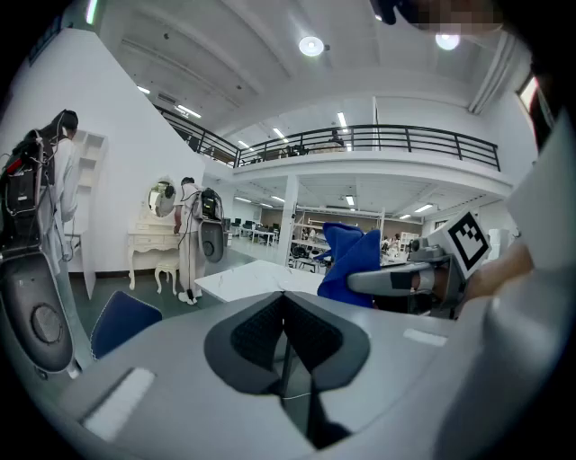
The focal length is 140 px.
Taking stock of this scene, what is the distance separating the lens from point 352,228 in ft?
0.602

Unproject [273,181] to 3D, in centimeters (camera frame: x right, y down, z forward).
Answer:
(-37.1, -142.8, 404.5)

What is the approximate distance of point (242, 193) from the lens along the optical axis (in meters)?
5.733

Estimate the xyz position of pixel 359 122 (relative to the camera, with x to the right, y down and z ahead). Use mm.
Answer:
(2836, -4036, 4005)

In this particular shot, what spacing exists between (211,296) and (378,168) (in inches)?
137.38

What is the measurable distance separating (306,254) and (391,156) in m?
2.653

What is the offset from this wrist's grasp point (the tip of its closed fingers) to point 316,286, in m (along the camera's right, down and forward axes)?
(0.186, 0.311, 0.685)

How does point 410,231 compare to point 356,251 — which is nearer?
point 356,251

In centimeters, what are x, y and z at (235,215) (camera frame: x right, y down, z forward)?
(-222.2, -57.6, 582.8)

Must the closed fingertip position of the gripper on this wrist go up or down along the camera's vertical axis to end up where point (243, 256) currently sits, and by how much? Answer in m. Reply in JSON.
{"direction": "down", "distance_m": 0.784}

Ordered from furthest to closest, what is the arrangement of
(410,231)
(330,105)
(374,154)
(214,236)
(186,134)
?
(410,231) → (330,105) → (186,134) → (374,154) → (214,236)

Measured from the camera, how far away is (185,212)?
3.944 feet

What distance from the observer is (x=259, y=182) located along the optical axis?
14.655 ft

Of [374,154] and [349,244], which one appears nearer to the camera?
[349,244]

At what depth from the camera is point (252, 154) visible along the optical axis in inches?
168.29

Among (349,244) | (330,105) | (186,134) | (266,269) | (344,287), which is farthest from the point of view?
(330,105)

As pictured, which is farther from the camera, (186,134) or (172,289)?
(186,134)

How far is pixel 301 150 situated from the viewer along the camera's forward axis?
10.957 feet

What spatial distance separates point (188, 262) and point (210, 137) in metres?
4.149

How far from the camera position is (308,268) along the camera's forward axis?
12.944ft

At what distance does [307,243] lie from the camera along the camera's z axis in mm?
2990

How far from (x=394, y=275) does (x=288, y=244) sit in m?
2.885

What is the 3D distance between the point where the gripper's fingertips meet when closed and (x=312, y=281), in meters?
0.827

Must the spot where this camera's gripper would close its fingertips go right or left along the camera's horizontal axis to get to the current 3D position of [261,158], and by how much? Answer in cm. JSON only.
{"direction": "left", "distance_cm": 76.3}

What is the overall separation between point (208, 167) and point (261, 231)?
342.5 centimetres

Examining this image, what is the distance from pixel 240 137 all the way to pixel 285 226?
6.246 m

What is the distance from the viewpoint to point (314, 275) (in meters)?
0.984
